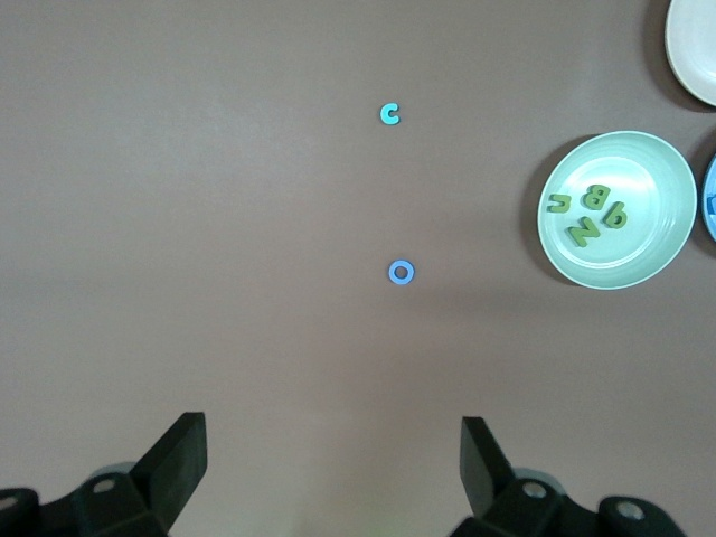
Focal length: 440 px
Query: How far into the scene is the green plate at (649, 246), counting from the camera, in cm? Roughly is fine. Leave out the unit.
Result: 56
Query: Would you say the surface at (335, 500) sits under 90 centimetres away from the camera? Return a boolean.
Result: true
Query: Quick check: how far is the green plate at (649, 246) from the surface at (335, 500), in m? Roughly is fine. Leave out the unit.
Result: 0.58
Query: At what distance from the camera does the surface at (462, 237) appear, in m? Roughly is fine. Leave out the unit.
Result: 0.58
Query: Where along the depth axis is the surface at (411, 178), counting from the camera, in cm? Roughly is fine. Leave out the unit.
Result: 56
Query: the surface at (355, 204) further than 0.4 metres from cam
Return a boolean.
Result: true
